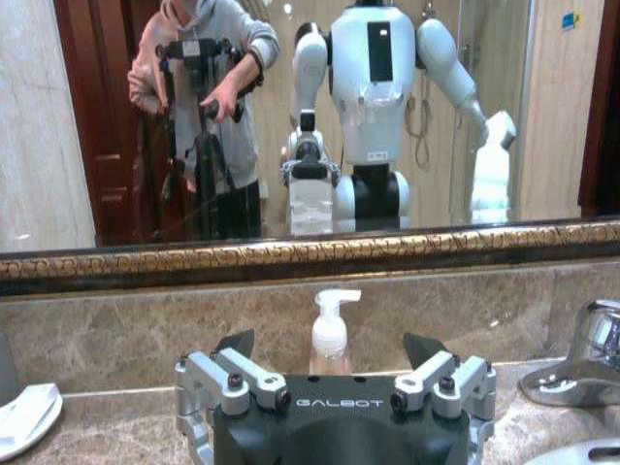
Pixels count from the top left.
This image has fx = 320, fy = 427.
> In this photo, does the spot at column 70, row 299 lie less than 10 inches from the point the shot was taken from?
No
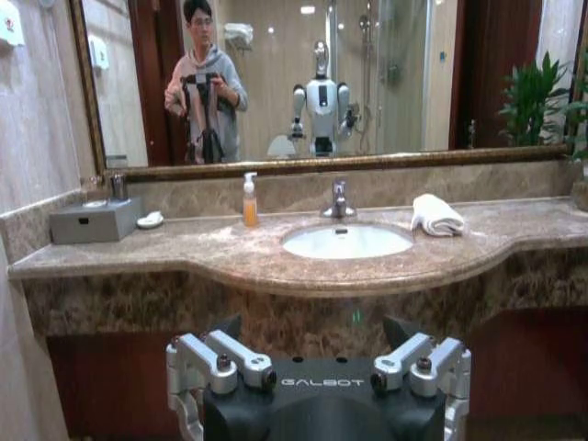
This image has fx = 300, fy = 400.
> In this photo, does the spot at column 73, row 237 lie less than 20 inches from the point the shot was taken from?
No
